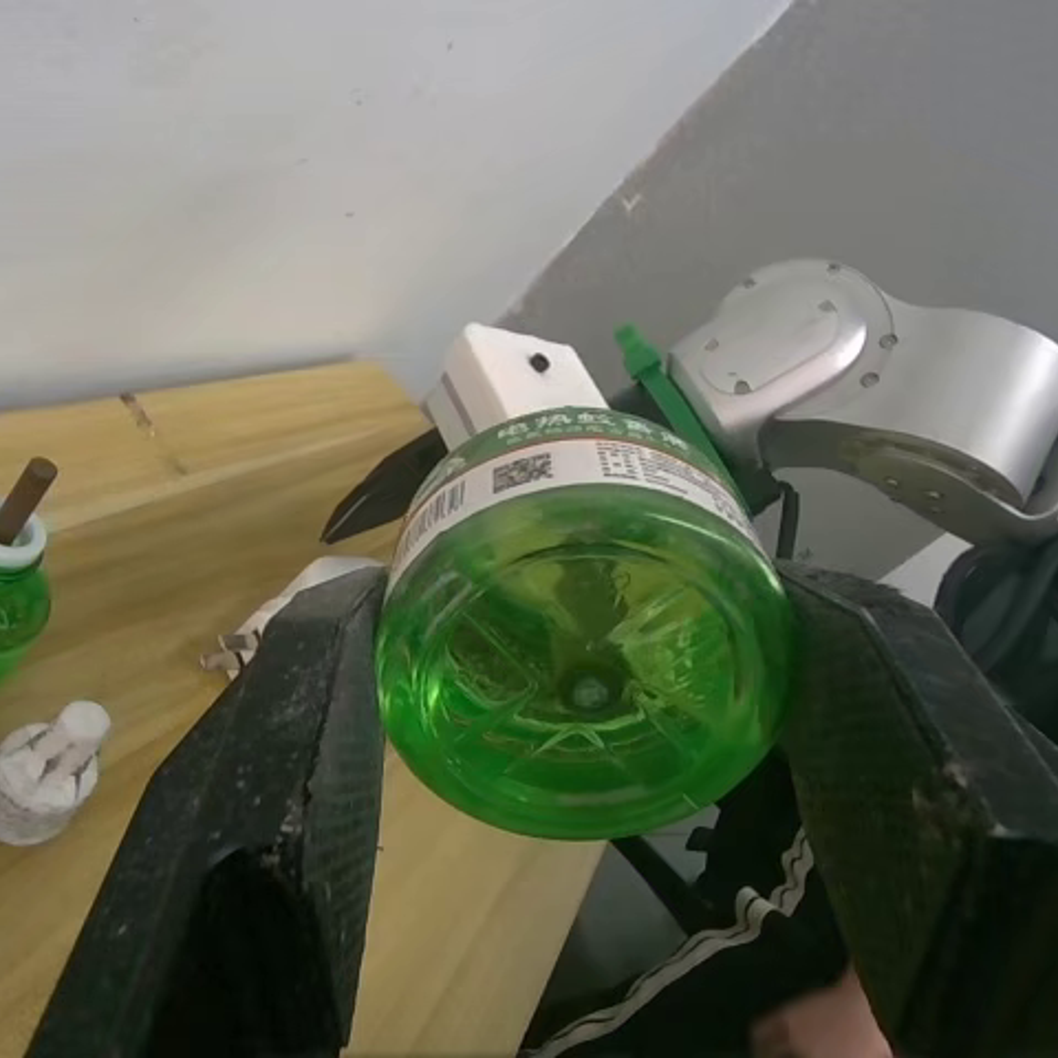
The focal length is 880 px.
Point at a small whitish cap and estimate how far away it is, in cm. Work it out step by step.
Pixel: (34, 770)
Endpoints: (5, 738), (83, 803)
Apparent span = √((83 - 5)² + (803 - 738)²) = 102 px
Physical span ≈ 2.6 cm
Distance from the camera = focal length · physical span / apparent span = 880 · 2.6 / 102 = 22.4 cm
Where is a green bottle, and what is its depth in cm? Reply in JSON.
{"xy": [585, 642], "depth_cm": 9.4}
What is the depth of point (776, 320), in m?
0.27
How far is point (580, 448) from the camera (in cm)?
9.5
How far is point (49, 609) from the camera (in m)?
0.26
